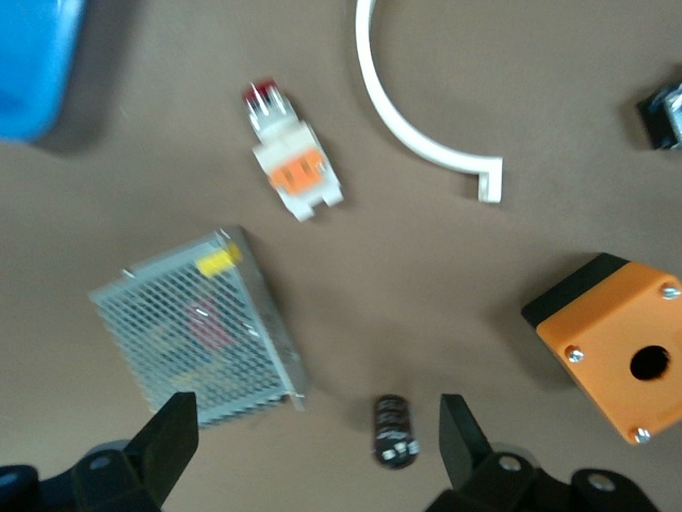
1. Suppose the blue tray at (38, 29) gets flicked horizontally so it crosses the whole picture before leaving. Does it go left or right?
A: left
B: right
B
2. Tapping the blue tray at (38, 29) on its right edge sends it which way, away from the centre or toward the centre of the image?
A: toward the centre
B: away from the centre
B
